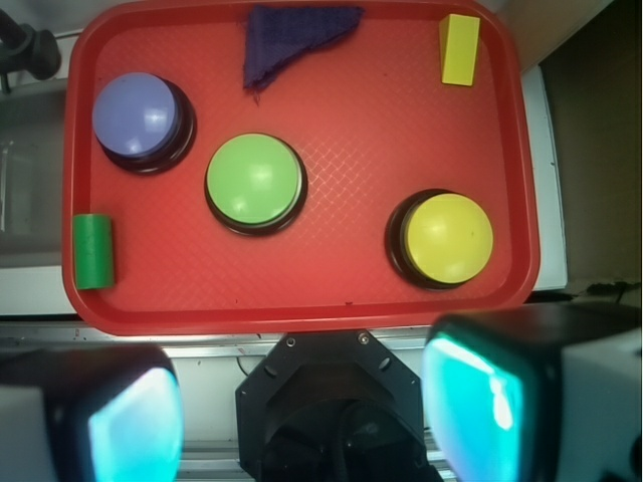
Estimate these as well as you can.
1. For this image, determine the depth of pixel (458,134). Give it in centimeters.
That's 30 centimeters.
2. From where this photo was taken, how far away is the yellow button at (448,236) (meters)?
About 0.25 meters.
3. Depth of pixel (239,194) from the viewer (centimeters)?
26 centimeters from the camera.
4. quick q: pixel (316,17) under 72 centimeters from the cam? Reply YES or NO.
YES
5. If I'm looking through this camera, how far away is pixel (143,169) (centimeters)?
That's 28 centimeters.
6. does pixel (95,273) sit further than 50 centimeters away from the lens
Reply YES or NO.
NO
